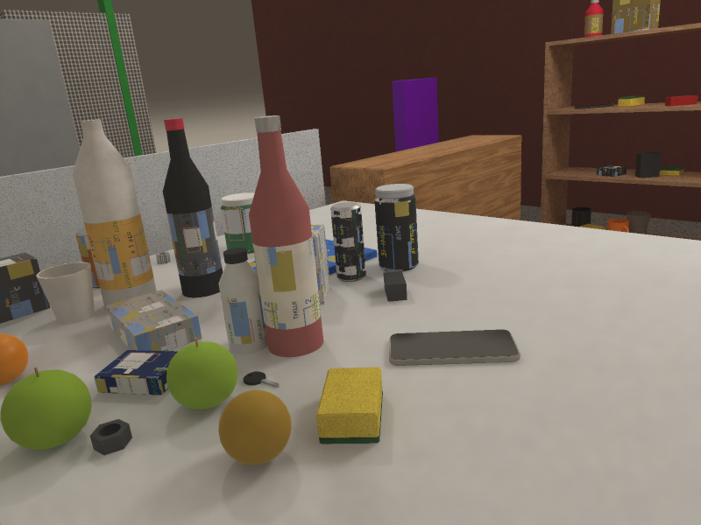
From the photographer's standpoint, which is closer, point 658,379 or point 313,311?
point 658,379

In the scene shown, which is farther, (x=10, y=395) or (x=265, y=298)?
(x=265, y=298)

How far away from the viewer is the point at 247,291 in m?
0.69

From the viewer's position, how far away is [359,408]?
1.687ft

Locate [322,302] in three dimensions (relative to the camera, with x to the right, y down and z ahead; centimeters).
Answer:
(-4.5, 6.4, 85.7)

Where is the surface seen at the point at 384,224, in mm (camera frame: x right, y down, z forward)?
(60, -68, 952)

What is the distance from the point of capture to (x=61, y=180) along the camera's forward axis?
3.782 ft

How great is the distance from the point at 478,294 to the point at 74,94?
182.9 centimetres

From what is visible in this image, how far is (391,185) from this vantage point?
3.197 ft

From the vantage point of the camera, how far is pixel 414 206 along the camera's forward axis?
0.95m

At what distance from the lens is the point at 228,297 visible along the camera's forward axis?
693 millimetres

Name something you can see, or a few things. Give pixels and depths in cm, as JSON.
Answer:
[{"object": "ball", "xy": [254, 427], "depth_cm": 46.8}, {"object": "bottle", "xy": [284, 251], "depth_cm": 65.2}]

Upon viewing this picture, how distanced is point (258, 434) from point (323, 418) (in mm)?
69

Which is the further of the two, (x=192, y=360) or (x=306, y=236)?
(x=306, y=236)

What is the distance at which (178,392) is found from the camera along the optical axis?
567mm

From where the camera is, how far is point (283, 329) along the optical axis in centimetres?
68.5

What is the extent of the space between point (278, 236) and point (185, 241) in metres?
0.32

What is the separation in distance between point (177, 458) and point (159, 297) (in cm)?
38.1
